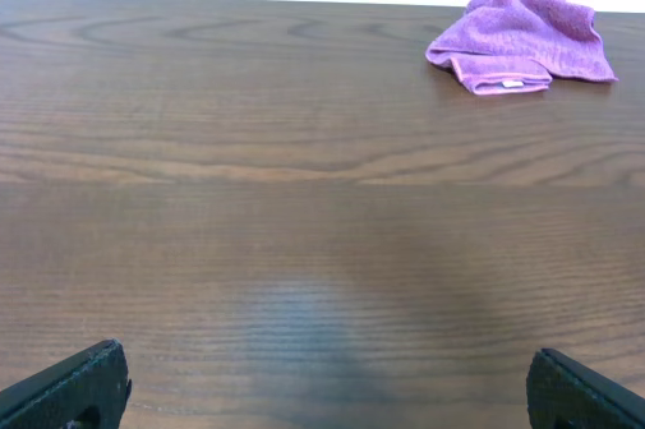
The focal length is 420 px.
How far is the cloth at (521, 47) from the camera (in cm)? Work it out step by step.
Physical span ≈ 19.1 cm
Opposite edges: (429, 47), (602, 47)
Apparent span = 602 - 429 = 173 px
Distance = focal length × physical span / apparent span = 420 × 19.1 / 173 = 46.4 cm
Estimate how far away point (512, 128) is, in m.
0.38
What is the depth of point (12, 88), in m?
0.38
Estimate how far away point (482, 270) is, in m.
0.27
